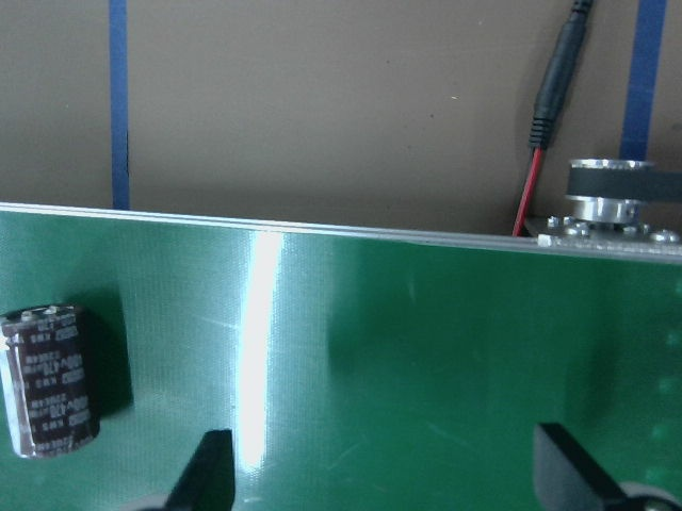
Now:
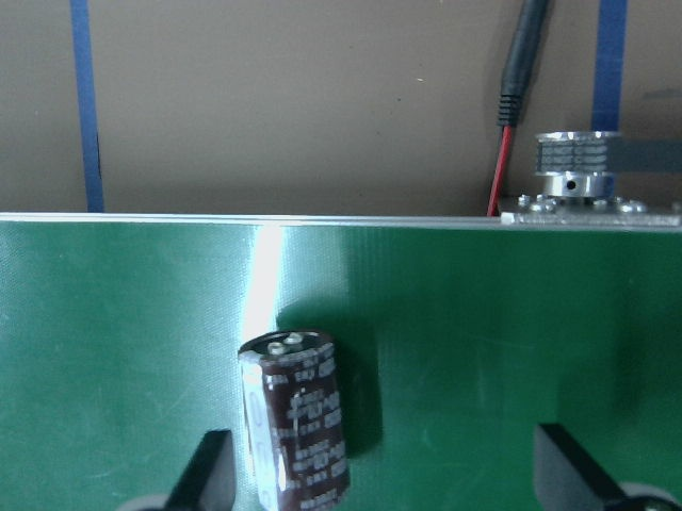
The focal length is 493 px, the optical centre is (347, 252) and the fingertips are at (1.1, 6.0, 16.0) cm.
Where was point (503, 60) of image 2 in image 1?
[538, 84]
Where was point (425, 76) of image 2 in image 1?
[459, 94]
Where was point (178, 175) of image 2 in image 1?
[206, 176]
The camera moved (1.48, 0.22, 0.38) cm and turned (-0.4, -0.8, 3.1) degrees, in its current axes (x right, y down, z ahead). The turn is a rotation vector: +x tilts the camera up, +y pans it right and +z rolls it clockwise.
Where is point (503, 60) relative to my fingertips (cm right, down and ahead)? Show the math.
In image 1: (538, 84)
Lens distortion: small
Without the rotation = (538, 84) rotated by (0.4, 0.8, -3.1) degrees = (537, 69)
Disparity in x = 537 - 503 = 34 px
Pixels from centre = 537 - 347 = 190 px
Depth = (focal length * move right - pixels from centre * move ahead) / disparity = (493 * 1.48 - 190 * 0.38) / 34 = (729.64 - 72.2) / 34 = 657.44 / 34 = 19.3 cm
Right of the camera = (x - centre x) * depth / focal length = (503 - 347) * 19.3 / 493 = 6.1 cm
Down from the camera = (y - centre y) * depth / focal length = (60 - 252) * 19.3 / 493 = -7.5 cm
From the fingertips = (right, down, depth) - fingertips = (6.1, -7.5, 19.3) - (1.1, 6.0, 16.0) = (5.0, -13.5, 3.3) cm
Is that point where the fingertips would close? no
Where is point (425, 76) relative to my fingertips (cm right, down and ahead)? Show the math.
In image 1: (459, 94)
Lens distortion: small
Without the rotation = (459, 94) rotated by (0.4, 0.8, -3.1) degrees = (458, 84)
Disparity in x = 458 - 425 = 33 px
Pixels from centre = 458 - 347 = 111 px
Depth = (focal length * move right - pixels from centre * move ahead) / disparity = (493 * 1.48 - 111 * 0.38) / 33 = (729.64 - 42.18) / 33 = 687.46 / 33 = 20.8 cm
Right of the camera = (x - centre x) * depth / focal length = (425 - 347) * 20.8 / 493 = 3.3 cm
Down from the camera = (y - centre y) * depth / focal length = (76 - 252) * 20.8 / 493 = -7.4 cm
From the fingertips = (right, down, depth) - fingertips = (3.3, -7.4, 20.8) - (1.1, 6.0, 16.0) = (2.2, -13.4, 4.8) cm
Is that point where the fingertips would close? no
